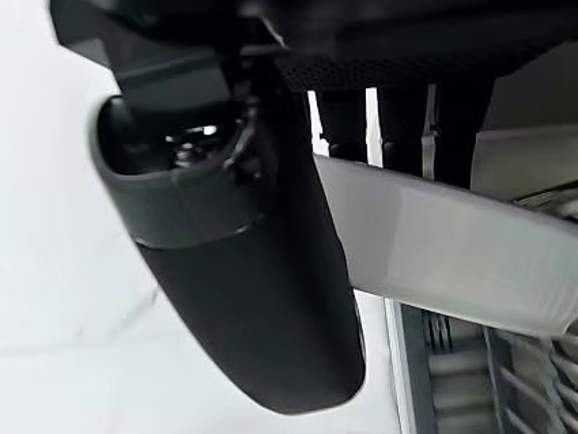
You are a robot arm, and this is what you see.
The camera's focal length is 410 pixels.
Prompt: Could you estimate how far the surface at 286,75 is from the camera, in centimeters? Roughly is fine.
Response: Maybe 8 cm.

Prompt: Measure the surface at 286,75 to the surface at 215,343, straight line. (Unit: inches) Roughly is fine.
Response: They're about 2 in apart.

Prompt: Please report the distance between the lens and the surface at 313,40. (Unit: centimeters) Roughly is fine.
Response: Roughly 5 cm.

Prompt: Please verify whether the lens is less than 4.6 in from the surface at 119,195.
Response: yes

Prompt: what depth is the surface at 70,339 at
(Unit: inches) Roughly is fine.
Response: 20 in or so.

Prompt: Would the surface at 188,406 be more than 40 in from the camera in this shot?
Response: no

